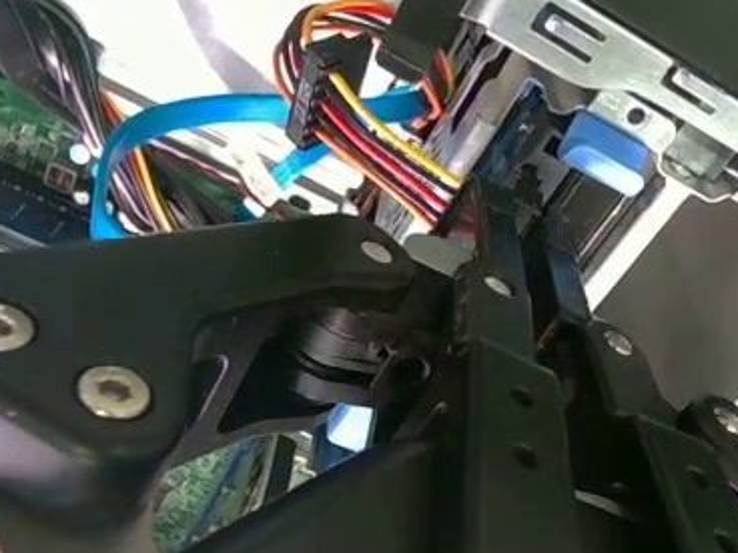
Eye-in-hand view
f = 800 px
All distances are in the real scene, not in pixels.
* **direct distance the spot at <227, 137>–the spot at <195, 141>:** 0.01 m
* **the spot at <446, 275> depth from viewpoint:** 0.13 m
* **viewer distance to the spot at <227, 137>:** 0.28 m
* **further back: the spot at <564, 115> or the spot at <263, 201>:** the spot at <263, 201>
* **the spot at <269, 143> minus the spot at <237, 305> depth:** 0.18 m
